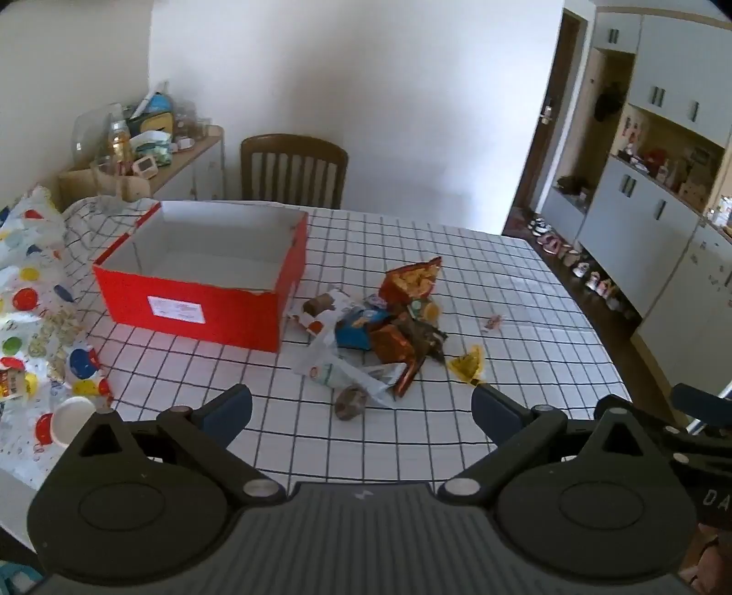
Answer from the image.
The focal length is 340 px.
Not the pixel distance, the real one: how far is the spot at pixel (522, 210) from the spot at pixel (315, 139)? -> 99.9 in
Please estimate how far the spot at pixel (567, 139) lies from the spot at pixel (145, 271). -> 128.2 in
Does the camera see the spot at pixel (328, 327) from a shorter distance than the spot at pixel (567, 139)? -> yes
Quick one: depth of the spot at pixel (522, 210)? -> 117.8 in
depth from camera for the spot at pixel (508, 286) -> 25.1 in
Please determine how far apart the spot at pixel (386, 68) and the spot at pixel (508, 286) are. -> 37.1 in
How do the spot at pixel (145, 271) and the spot at pixel (315, 139) compare, which is closer to the camera? -> the spot at pixel (145, 271)
